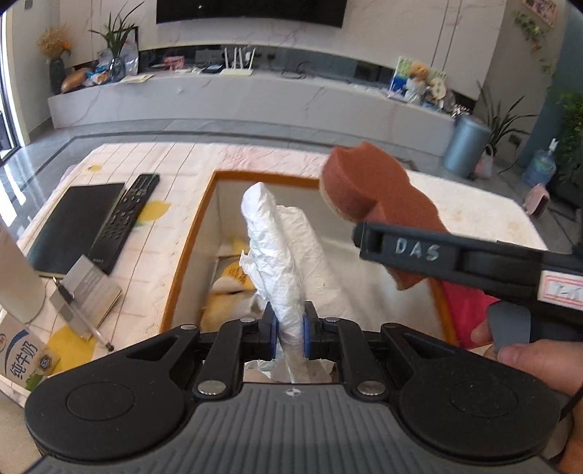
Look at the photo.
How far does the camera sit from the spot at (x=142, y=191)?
About 1.3ft.
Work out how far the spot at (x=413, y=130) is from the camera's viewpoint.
5.0ft.
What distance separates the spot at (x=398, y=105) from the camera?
Roughly 4.7ft.
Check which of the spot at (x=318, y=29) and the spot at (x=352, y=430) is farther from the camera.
Looks like the spot at (x=318, y=29).
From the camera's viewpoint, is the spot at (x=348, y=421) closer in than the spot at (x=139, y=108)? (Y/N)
Y
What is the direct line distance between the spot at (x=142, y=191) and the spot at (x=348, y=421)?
I'd say 1.5ft.
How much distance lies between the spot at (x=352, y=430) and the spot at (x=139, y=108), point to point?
About 6.5ft.
